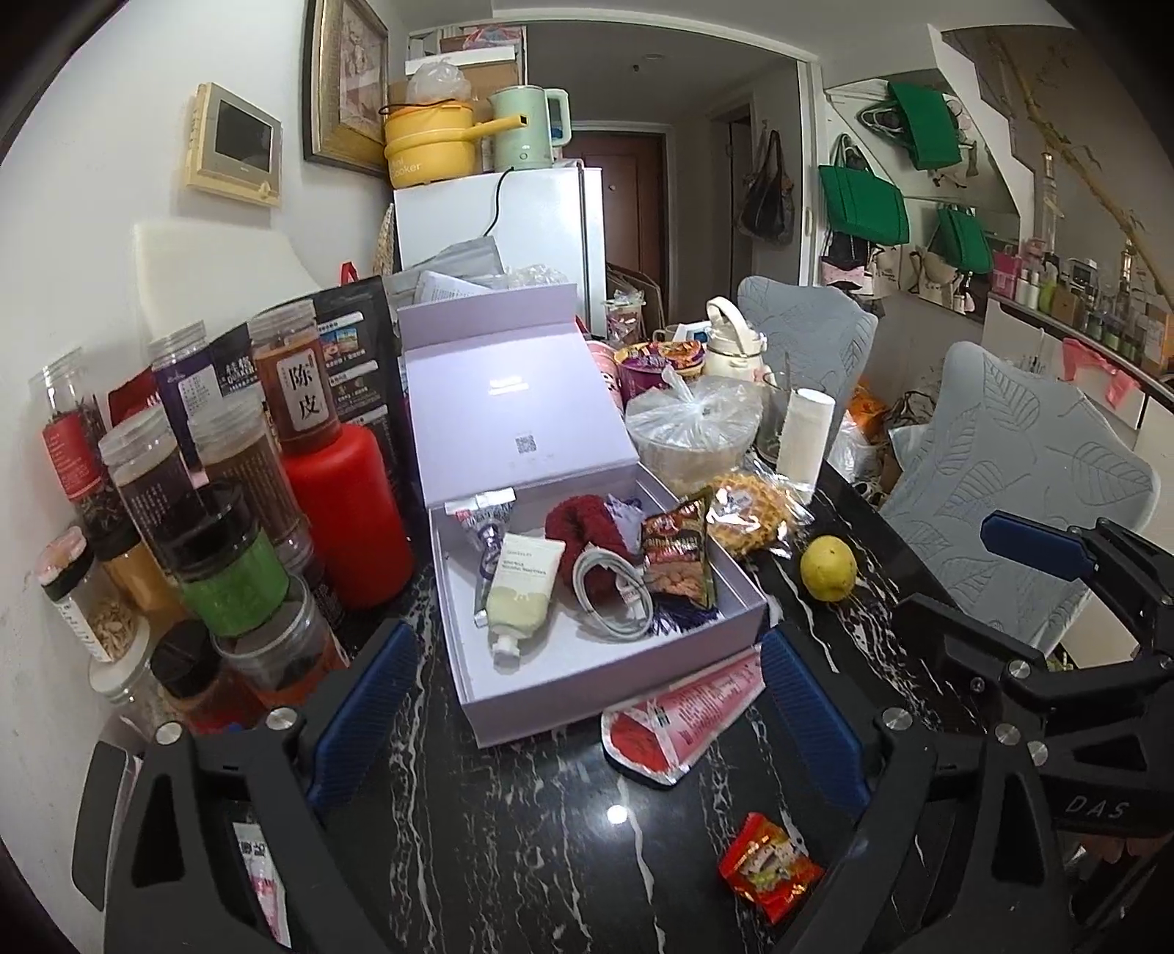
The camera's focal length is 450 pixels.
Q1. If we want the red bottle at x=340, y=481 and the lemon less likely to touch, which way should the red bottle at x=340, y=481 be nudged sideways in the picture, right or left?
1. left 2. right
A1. 1

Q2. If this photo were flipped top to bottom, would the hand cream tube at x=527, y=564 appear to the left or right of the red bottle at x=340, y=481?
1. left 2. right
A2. 2

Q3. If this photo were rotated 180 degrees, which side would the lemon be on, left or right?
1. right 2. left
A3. 2

